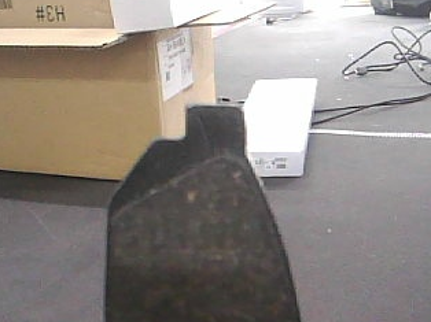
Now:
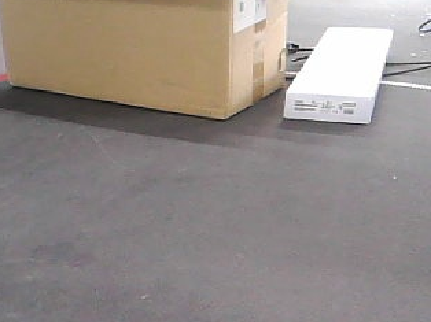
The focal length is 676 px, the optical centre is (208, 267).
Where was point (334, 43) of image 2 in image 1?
[263, 96]
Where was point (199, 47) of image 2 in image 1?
[131, 117]
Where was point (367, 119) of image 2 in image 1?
[299, 172]
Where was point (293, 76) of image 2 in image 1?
hidden
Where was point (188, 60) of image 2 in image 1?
[122, 130]
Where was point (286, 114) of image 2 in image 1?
hidden
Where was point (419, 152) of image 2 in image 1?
[351, 202]
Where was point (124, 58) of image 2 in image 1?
[58, 132]
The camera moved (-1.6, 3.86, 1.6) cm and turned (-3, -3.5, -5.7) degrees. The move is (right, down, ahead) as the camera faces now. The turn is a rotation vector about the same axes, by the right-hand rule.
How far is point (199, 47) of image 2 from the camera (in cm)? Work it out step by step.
In image 1: (131, 117)
Lens distortion: small
With the camera's turn undone = (131, 117) rotated by (3, 3.5, 5.7) degrees = (189, 75)
Parallax in y = 75 - 47 = 28 px
Pixels from centre = 75 - 267 = -192 px
Depth = (focal length × move down - pixels from centre × move ahead) / parallax = (676 × 3.86 - (-192) × 1.6) / 28 = (2609.36 - (-307.2)) / 28 = 2916.56 / 28 = 104.2 cm
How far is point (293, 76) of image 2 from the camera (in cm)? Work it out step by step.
In image 1: hidden, so can't triangulate
Estimated depth ≈ 131.8 cm
